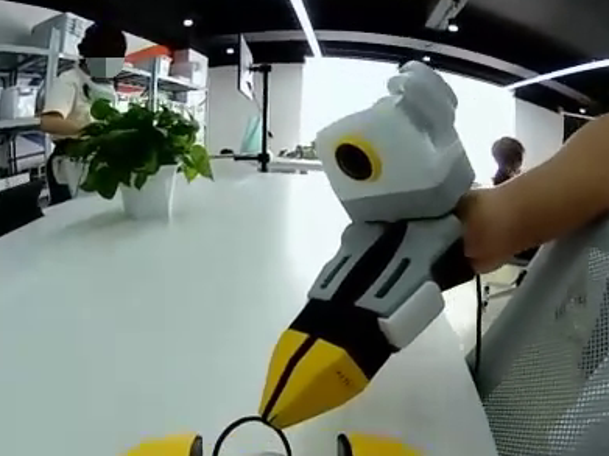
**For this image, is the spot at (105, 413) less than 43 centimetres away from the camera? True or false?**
True.

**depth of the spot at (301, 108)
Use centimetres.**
561.1 centimetres.

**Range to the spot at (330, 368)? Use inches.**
5.1 inches.

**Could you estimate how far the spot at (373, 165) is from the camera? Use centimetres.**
16.3 centimetres.

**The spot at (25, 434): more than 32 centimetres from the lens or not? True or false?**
False.

